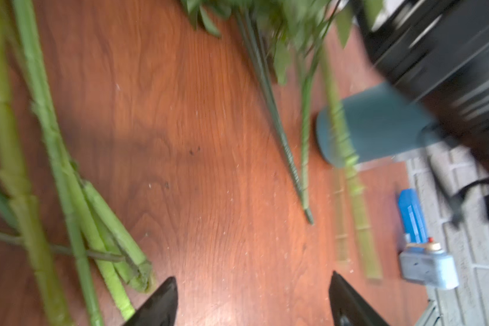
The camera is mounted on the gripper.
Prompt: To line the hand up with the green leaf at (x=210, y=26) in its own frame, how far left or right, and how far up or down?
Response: left 4.4 cm, then up 12.2 cm

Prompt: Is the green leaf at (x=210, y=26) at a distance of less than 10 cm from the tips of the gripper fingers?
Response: nope

